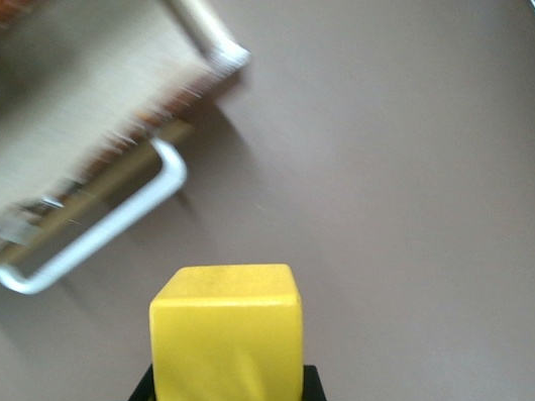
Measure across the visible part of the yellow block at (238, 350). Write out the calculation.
Real span ≈ 4.8 cm
Endpoints: (152, 353), (301, 348)
Apparent span = sqrt((301 - 152)^2 + (353 - 348)^2) = 149 px
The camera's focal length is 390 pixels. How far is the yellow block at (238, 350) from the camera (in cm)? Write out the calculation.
Depth = focal length * real span / apparent span = 390 * 4.8 / 149 = 12.6 cm
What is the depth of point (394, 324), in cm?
45.6
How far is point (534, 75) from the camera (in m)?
0.433
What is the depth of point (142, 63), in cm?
29.9
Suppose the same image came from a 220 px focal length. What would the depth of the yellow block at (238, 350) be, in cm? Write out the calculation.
Depth = focal length * real span / apparent span = 220 * 4.8 / 149 = 7.1 cm
